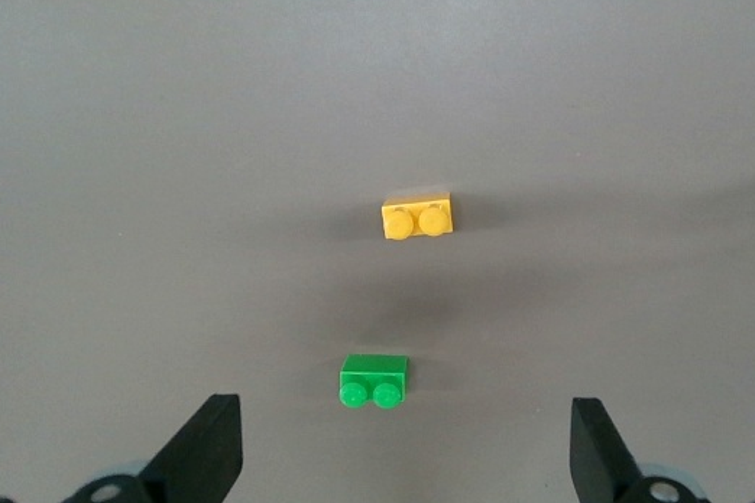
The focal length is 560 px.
As the wrist camera sees it, which direction, right or left, takes the gripper away from contact with the green brick located at <370, 376>?
Answer: right
Suppose the green brick located at <370, 376> is slid to the right in the camera's view while the gripper stays still. Relative to the gripper, is the green brick located at <370, 376> moving toward it or away from it?
Answer: toward it
With image rows numbered from the top starting at zero, is the row number of the green brick located at <370, 376> larger than that of the yellow block located at <425, 214>?
Answer: yes
